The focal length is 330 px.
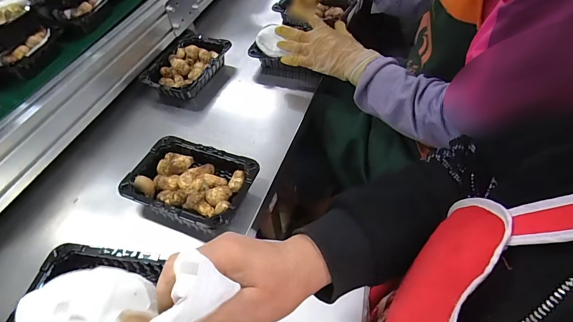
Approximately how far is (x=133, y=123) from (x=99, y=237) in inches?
8.69

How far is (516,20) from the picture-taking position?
1.125 ft

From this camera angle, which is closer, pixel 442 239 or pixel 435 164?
pixel 442 239

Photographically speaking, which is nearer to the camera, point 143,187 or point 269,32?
point 143,187

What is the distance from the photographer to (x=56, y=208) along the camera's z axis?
56.5cm

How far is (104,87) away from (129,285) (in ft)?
1.740

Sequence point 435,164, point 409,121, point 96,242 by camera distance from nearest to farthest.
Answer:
point 435,164 → point 409,121 → point 96,242

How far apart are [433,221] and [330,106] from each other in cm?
43.7

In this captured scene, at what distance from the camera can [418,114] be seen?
1.596ft

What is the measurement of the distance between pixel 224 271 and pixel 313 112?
20.40 inches

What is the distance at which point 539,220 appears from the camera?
206mm

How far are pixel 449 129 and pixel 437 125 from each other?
1.6 centimetres

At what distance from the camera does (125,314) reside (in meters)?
0.227

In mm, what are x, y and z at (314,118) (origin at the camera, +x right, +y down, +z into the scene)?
(60, -92, 707)

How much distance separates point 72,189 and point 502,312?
0.629m

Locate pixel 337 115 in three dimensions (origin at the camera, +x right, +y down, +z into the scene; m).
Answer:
(0.105, -0.094, 0.683)

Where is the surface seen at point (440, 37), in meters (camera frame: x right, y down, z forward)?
(0.227, -0.182, 0.482)

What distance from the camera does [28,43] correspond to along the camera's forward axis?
532mm

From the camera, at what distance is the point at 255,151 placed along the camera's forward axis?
575 mm

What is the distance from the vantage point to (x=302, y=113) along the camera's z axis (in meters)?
0.642

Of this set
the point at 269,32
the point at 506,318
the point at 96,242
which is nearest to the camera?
the point at 506,318

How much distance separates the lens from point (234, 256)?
0.247m

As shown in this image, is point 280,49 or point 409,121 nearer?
point 409,121
